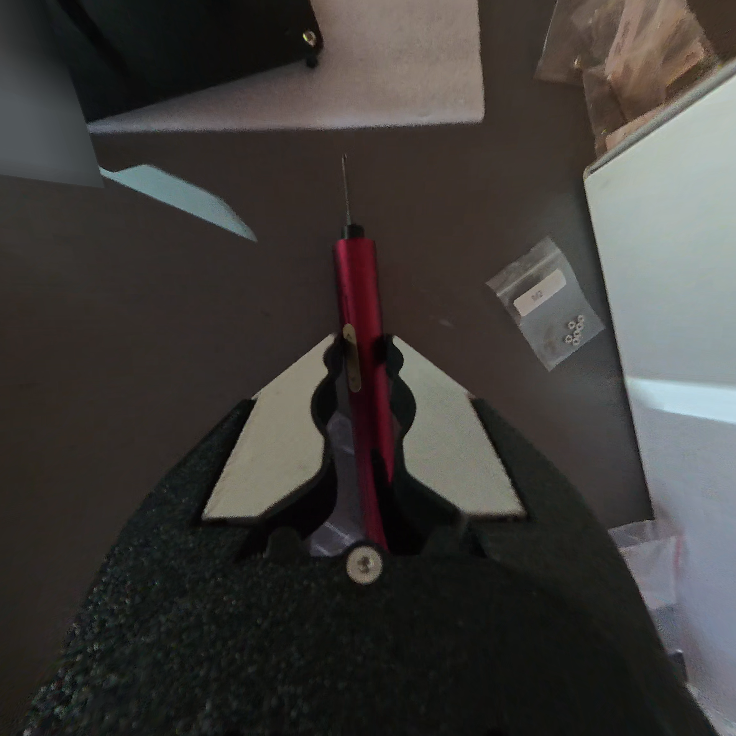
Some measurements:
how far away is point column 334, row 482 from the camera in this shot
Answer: approx. 0.076 m
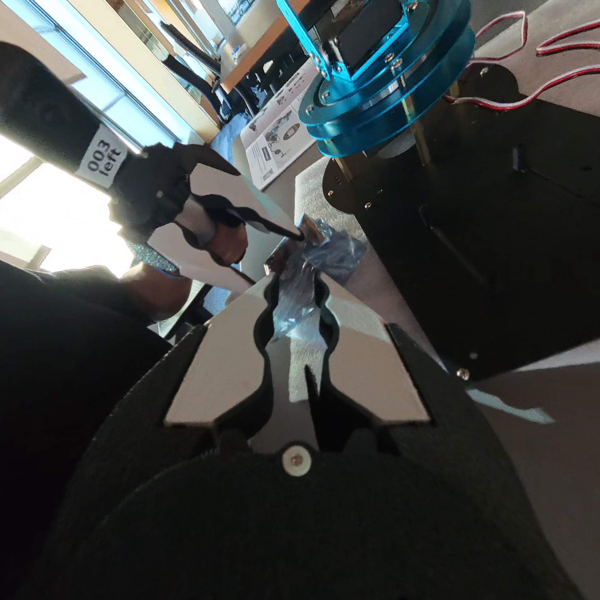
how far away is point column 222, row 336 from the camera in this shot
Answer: approx. 0.089 m
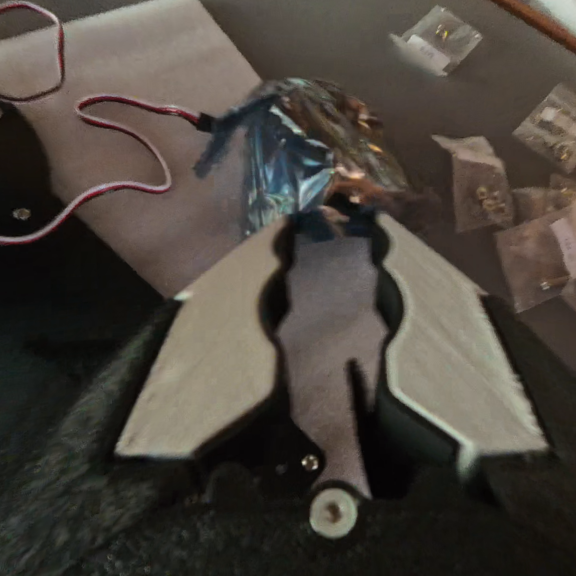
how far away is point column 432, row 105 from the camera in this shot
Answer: approx. 0.219 m
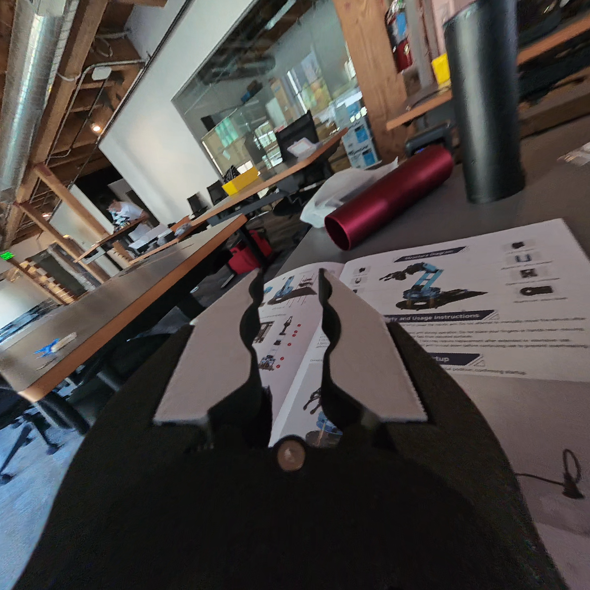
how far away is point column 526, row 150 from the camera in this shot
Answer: approx. 0.347 m
